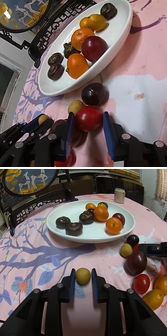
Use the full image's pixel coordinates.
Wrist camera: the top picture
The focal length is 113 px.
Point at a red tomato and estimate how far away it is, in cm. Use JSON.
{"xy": [89, 120], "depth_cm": 11.3}
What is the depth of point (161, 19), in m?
0.120
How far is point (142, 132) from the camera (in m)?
0.090
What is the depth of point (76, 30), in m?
0.192
